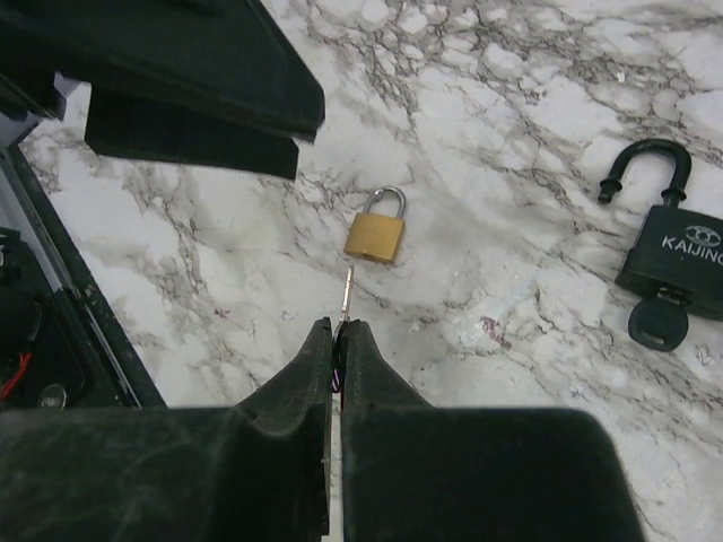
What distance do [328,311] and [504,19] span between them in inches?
10.59

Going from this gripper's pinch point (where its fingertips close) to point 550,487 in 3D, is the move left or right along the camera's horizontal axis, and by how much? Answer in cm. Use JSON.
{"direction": "right", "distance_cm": 1.8}

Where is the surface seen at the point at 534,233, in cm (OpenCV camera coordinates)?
(11.1, -2.7, 28.8)

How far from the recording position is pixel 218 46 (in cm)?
11.2

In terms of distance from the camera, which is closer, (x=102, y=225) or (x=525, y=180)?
(x=525, y=180)

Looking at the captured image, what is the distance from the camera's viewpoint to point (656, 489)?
0.23m

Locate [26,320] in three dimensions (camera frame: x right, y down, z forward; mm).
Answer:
(-292, 40, 377)

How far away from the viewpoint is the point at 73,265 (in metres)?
0.41

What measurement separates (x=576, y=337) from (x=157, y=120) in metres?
0.24

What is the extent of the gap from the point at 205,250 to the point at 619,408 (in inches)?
12.44

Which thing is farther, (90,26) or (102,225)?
(102,225)

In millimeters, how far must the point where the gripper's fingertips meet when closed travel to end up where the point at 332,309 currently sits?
167

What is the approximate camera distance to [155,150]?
0.16 meters

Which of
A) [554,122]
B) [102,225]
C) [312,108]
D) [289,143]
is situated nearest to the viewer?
[312,108]

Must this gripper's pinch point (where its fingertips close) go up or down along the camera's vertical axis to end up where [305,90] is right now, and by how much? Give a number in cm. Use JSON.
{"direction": "up", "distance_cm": 7.0}

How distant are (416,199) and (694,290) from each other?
6.92 inches

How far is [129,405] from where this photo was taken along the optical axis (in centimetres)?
34.8

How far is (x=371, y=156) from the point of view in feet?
1.14

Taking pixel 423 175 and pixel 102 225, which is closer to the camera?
pixel 423 175

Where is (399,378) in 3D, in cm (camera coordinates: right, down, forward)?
(0.7, 2.2, 9.3)

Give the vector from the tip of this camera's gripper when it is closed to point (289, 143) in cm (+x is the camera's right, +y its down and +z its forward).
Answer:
(-2.4, -7.1, 2.7)

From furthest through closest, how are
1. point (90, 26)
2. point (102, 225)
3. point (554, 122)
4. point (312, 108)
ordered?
point (102, 225), point (554, 122), point (312, 108), point (90, 26)

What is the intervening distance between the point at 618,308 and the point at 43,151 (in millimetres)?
574

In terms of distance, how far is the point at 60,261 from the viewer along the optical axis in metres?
0.42

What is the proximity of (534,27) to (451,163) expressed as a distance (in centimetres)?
12.9

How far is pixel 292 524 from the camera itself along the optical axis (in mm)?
60

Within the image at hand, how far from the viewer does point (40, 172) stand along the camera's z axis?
0.47 m
